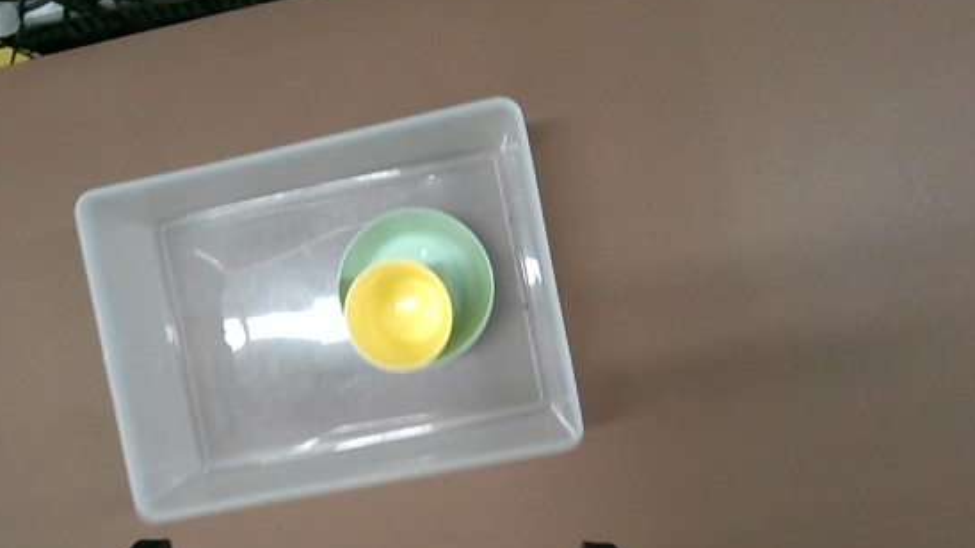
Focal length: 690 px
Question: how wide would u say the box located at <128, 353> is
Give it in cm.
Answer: 32.0 cm.

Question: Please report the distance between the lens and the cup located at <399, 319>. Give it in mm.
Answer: 487 mm.

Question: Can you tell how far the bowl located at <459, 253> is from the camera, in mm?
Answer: 545 mm.

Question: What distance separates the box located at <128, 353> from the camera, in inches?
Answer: 20.0 in.

